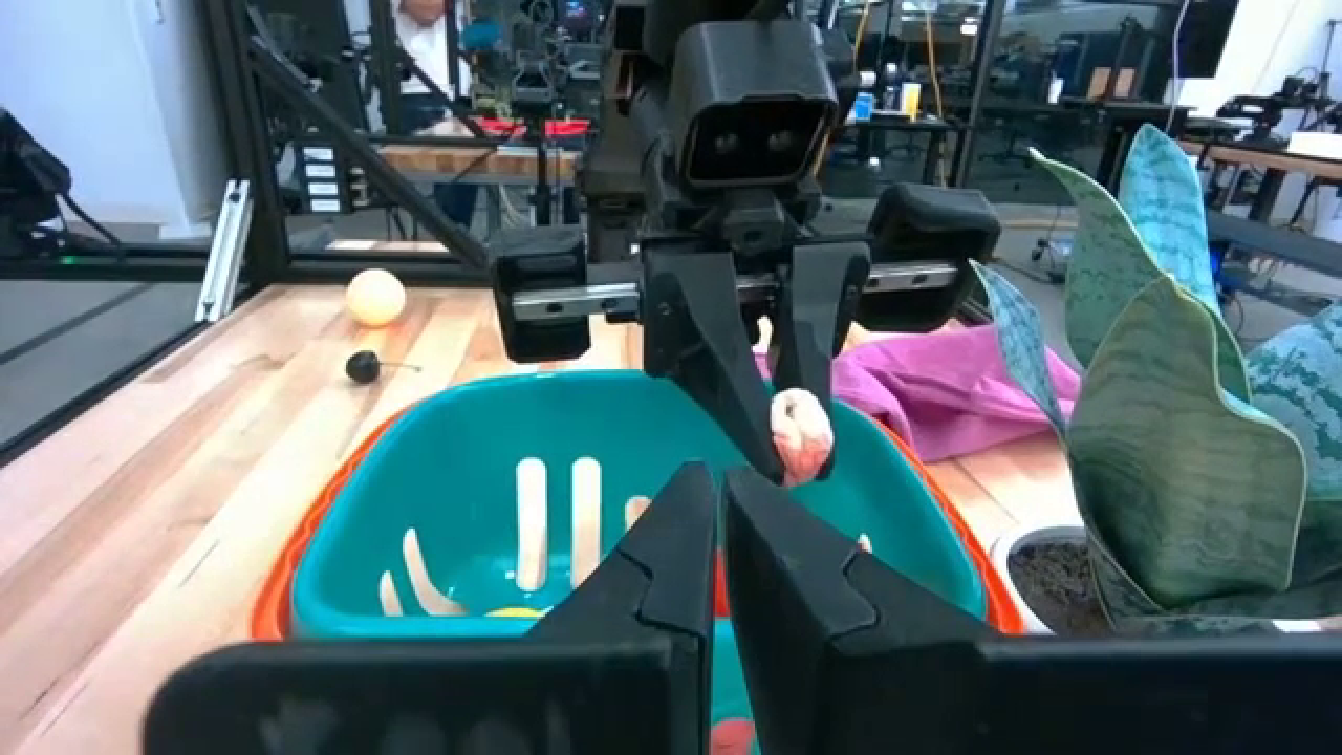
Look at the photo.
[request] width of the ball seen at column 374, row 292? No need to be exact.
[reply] Something like 0.05 m.
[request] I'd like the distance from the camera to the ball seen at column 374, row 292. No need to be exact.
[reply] Roughly 0.62 m.
